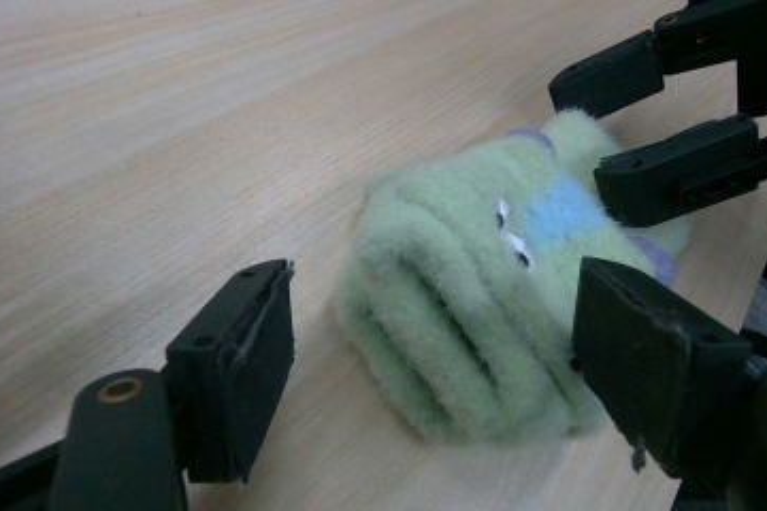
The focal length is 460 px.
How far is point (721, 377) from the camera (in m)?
0.062
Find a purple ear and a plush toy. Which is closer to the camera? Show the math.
Purple ear: pixel (650, 252), depth ≈ 13.9 cm
Plush toy: pixel (482, 222), depth ≈ 11.1 cm
Compare the depths: 11.1 < 13.9
Closer: plush toy
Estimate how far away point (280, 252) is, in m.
0.135
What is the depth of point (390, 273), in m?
0.112
